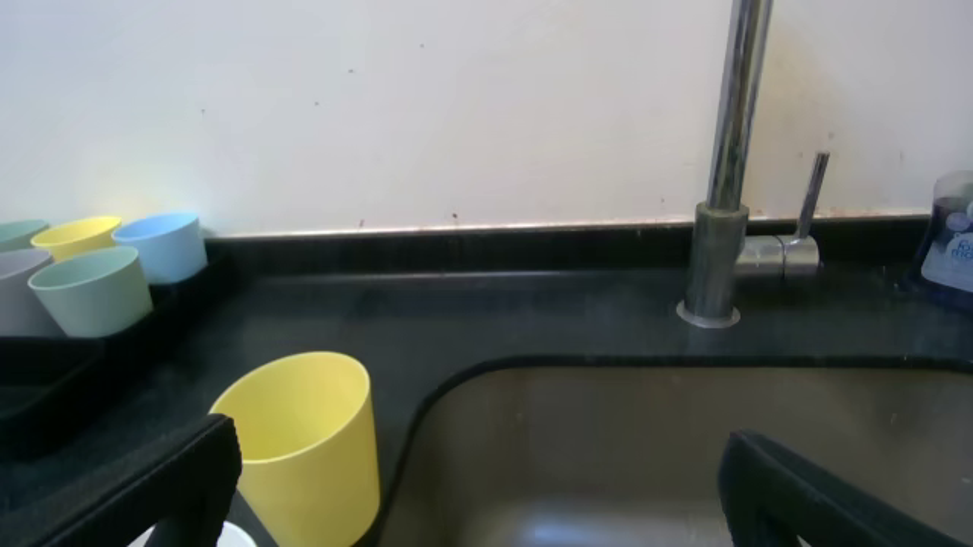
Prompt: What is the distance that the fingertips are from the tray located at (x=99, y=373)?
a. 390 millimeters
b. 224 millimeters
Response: a. 390 millimeters

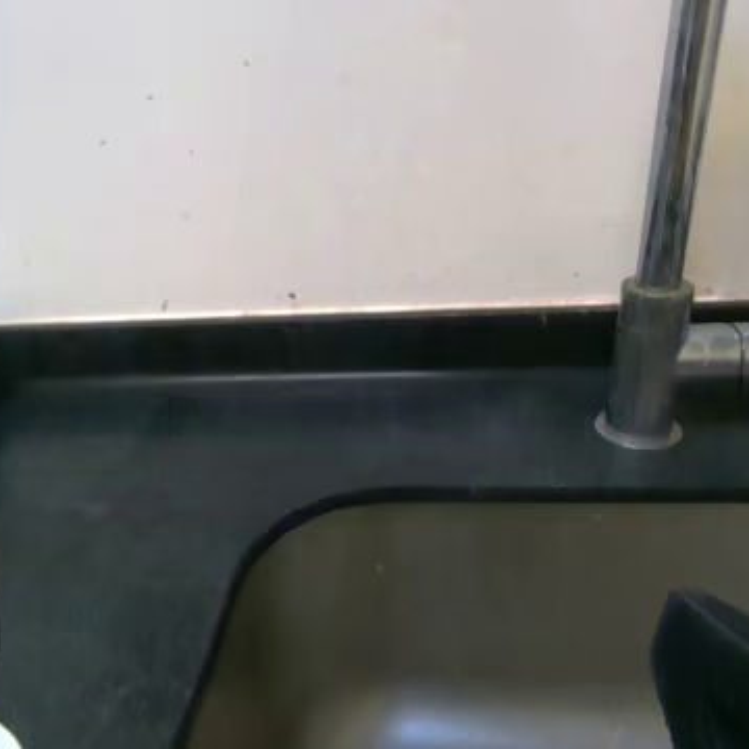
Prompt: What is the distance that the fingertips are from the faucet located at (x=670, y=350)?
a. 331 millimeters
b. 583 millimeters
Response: a. 331 millimeters

